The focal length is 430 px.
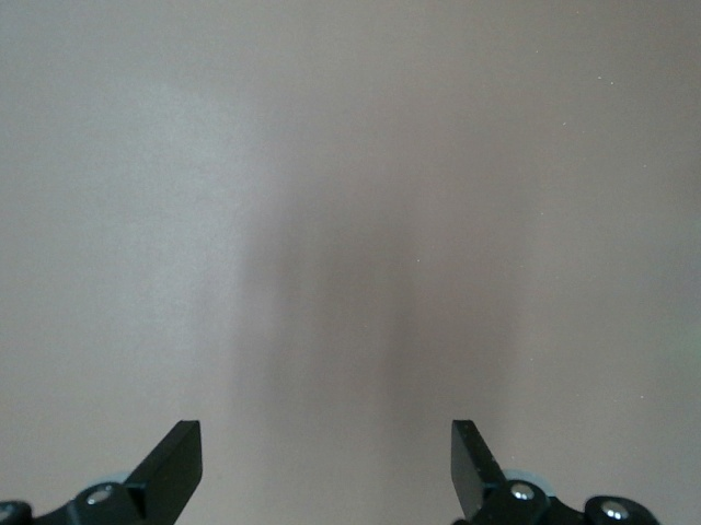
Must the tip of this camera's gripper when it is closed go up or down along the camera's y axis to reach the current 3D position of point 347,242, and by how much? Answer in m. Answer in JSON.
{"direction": "up", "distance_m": 0.084}

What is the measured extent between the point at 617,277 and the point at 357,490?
335 millimetres

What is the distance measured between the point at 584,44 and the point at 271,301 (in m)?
0.386

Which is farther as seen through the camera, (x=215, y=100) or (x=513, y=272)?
(x=513, y=272)

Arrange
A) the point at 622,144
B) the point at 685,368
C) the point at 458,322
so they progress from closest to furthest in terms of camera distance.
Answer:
the point at 458,322, the point at 622,144, the point at 685,368

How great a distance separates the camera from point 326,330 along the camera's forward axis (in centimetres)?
37.1

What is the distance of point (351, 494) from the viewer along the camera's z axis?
1.267 ft

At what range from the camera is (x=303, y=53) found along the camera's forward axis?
13.79 inches

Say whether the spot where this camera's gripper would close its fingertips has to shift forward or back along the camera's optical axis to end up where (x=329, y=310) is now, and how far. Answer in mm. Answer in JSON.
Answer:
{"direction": "forward", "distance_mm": 206}

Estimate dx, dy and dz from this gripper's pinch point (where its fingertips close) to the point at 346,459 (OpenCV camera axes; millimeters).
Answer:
(4, 113, 219)

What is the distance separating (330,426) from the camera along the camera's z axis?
14.86 inches

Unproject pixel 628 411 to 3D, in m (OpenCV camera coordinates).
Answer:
(0.293, 0.155, 0.450)

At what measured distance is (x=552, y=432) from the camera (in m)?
0.430

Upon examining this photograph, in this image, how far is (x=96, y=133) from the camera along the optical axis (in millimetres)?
320

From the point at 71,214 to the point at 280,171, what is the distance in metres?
0.162

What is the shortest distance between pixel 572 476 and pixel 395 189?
1.150ft

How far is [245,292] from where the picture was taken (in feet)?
1.159

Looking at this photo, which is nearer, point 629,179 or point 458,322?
point 458,322

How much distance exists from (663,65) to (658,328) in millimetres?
274

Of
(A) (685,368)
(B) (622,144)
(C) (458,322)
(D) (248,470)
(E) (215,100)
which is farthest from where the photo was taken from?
(A) (685,368)

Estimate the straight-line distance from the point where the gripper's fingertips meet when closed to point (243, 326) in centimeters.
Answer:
20.8

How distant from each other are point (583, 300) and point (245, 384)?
0.338 m

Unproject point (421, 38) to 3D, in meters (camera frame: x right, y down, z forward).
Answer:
(0.059, -0.202, 0.372)

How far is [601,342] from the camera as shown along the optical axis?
43.6 cm

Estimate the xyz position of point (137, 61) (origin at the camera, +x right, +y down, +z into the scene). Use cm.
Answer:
(-16.6, -15.8, 32.3)

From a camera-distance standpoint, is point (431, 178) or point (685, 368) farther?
point (685, 368)

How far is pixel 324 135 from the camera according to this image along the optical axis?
14.12 inches
